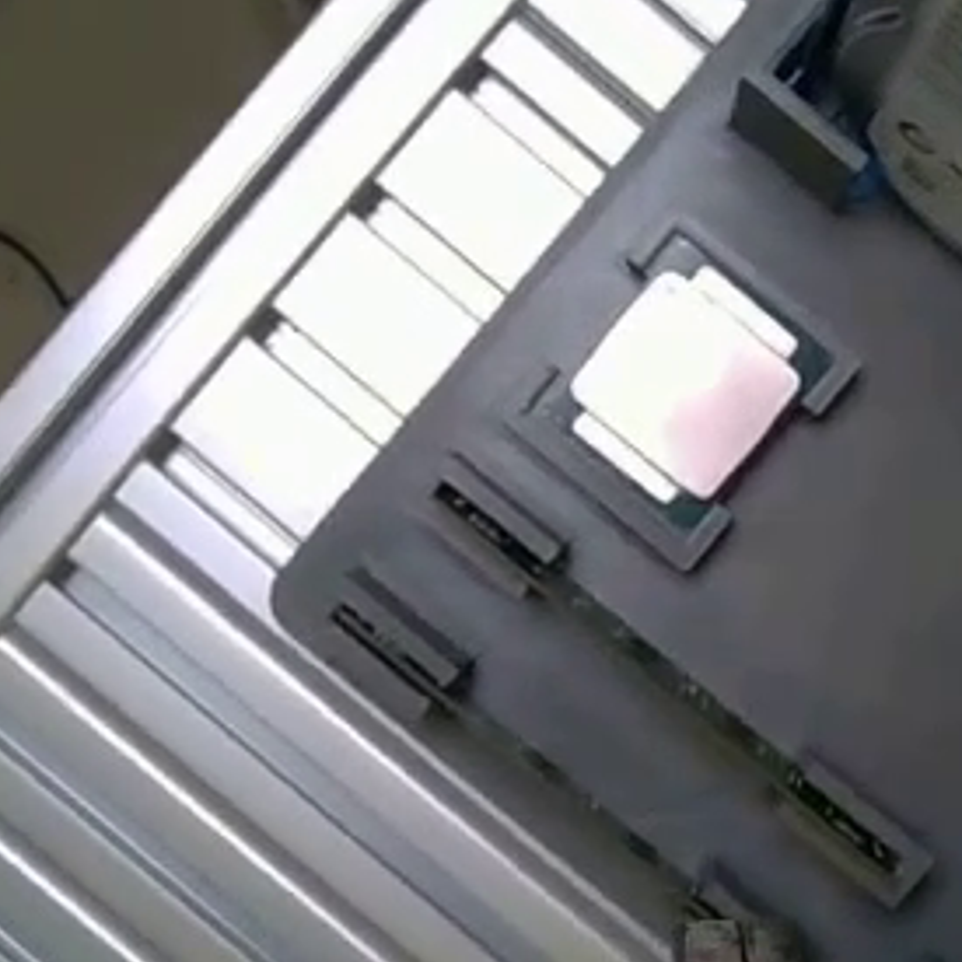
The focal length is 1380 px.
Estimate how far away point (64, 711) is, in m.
0.35
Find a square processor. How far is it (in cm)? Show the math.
Pixel: (687, 379)
Opposite edges: (633, 451), (753, 301)
Apparent span = √((753 − 633)² + (451 − 301)²) = 192 px
True span ≈ 4.5 cm
Distance from the camera = focal length × true span ÷ apparent span = 1380 × 4.5 ÷ 192 = 32.3 cm
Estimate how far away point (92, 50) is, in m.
1.18
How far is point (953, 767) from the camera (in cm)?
33.1
